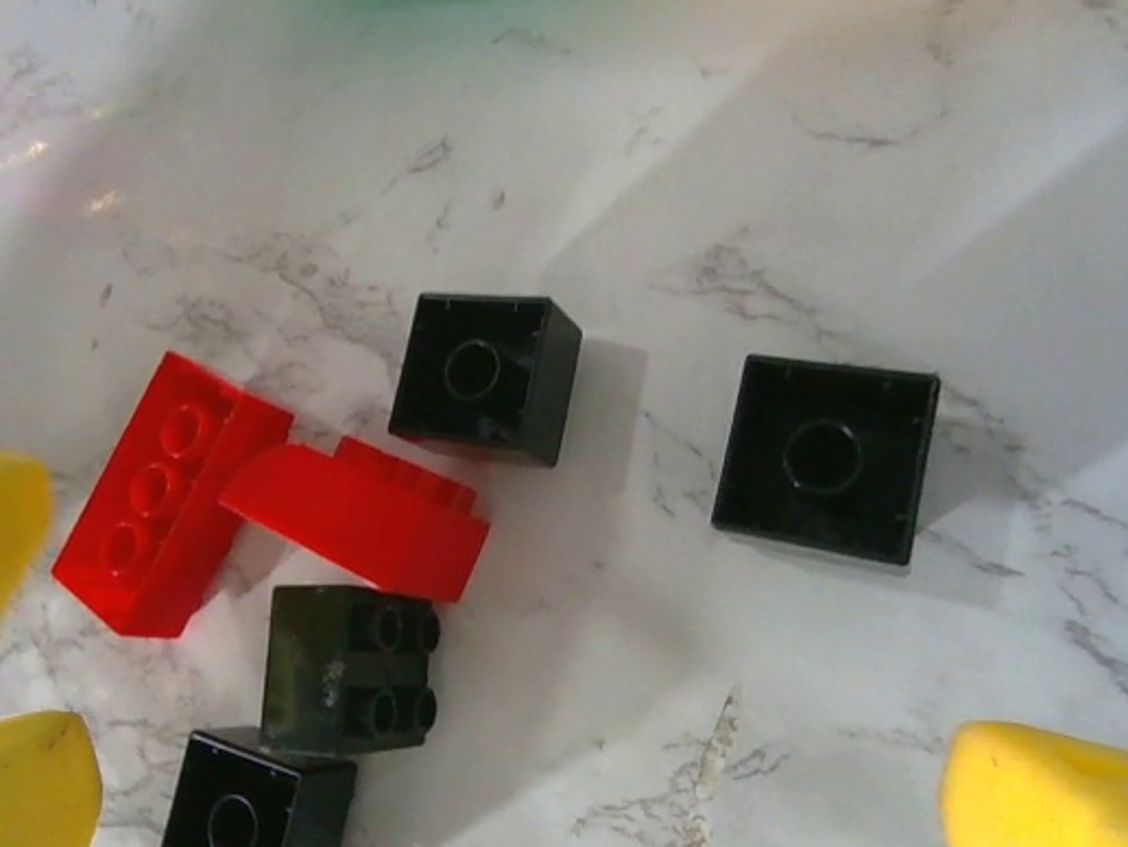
**Question:** What's the distance to the lone black lego from the camera position (cm)?
**Answer:** about 14.4 cm

**Question:** need width of the lone black lego
(in cm)
**Answer:** about 3.1 cm

